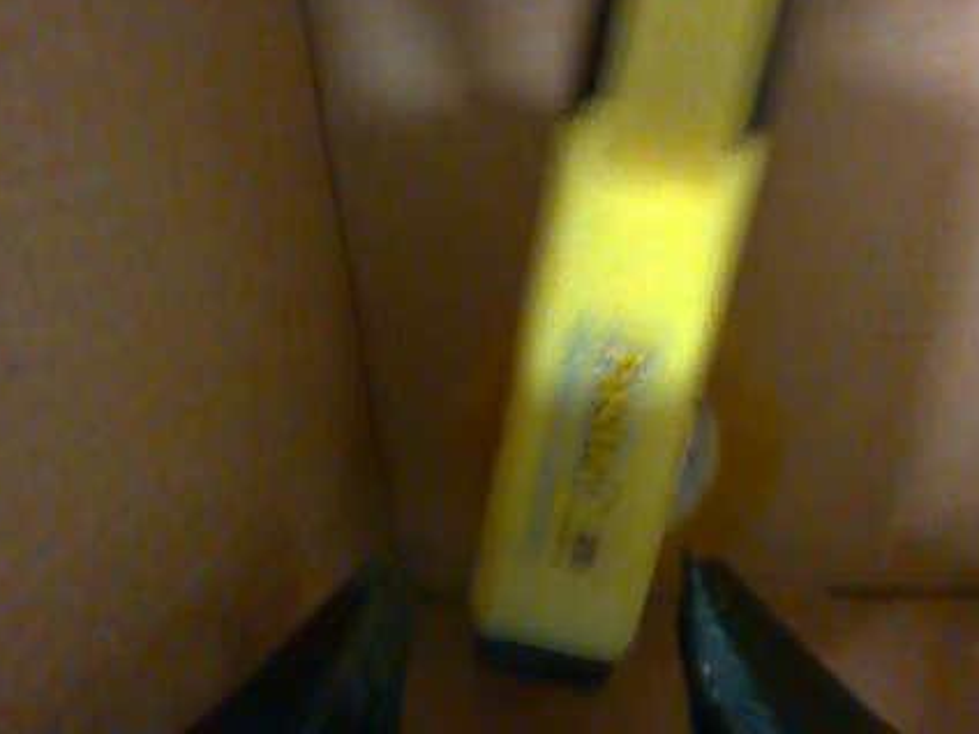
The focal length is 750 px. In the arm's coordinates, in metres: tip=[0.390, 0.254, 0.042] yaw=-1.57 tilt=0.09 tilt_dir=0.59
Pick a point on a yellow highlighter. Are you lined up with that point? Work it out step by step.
Yellow highlighter: at (659, 144)
Going straight down, the gripper lands at: (548, 556)
Gap right in the image ≈ 0.012 m
Gap up in the image ≈ 0.055 m
Image right, in the arm's axes = (cos(yaw), sin(yaw)) = (cos(-1.57), sin(-1.57)) = (0.001, -1.000)
Image up, in the arm's axes = (-sin(yaw), cos(yaw)) = (1.000, 0.001)
Move = gap right × image right + gap up × image up = 0.012 × (0.001, -1.000) + 0.055 × (1.000, 0.001) = (0.055, -0.012) m
New position = tip + move = (0.390, 0.254) + (0.055, -0.012) = (0.445, 0.242) m
Length of the move = √(0.055² + (-0.012)²) = 0.056 m
Lined up (within 0.02 m)? 0.056 ≥ 0.02, so no
